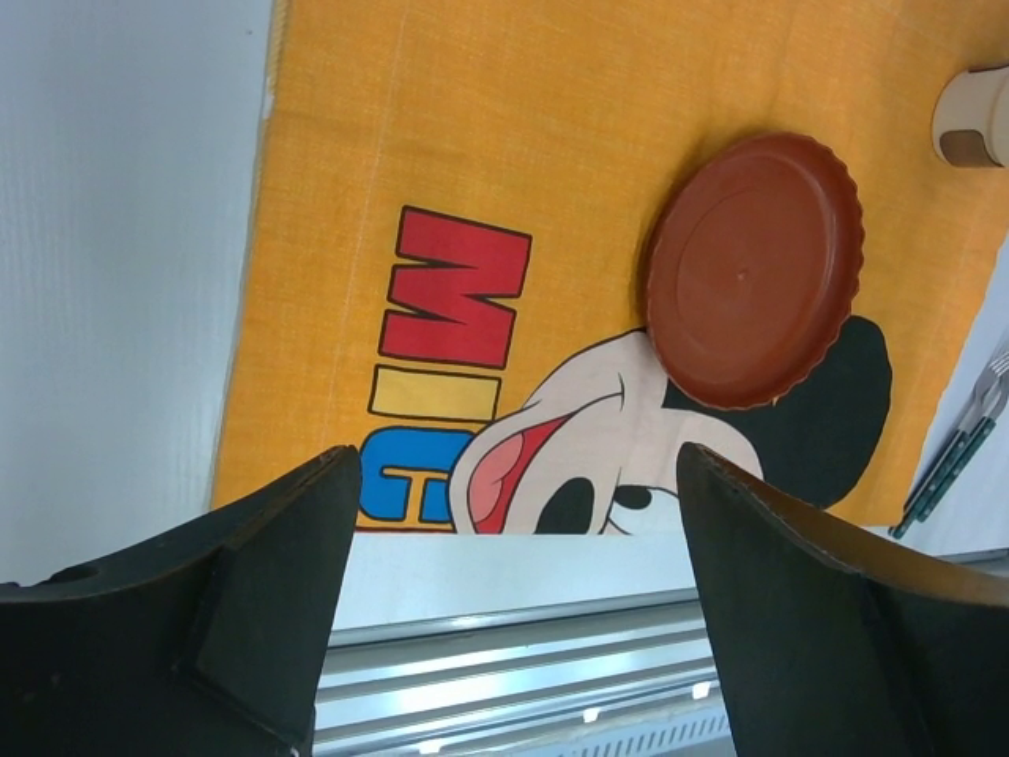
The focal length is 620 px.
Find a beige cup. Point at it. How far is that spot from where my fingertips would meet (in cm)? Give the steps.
Where the fingertips would meet: at (516, 459), depth ≈ 14.9 cm
Beige cup: at (971, 109), depth ≈ 41.3 cm
Ahead = object depth - fingertip depth = 41.3 - 14.9 = 26.4 cm
Right of the fingertips ≈ 31.0 cm
Down from the fingertips ≈ -20.2 cm
Total distance = √(ahead² + right² + down²) = √(26.4² + 31.0² + (-20.2)²) = 45.5 cm
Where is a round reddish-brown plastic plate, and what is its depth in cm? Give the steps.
Location: (754, 245)
Edge pixels: (748, 405), (761, 136)
Size in pixels = √((761 - 748)² + (405 - 136)²) = 269 px
Physical size ≈ 17.2 cm
Distance = focal length · physical size / size in pixels = 620 · 17.2 / 269 = 39.6 cm
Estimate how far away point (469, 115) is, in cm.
29.9
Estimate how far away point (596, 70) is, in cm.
31.8
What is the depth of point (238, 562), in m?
0.09
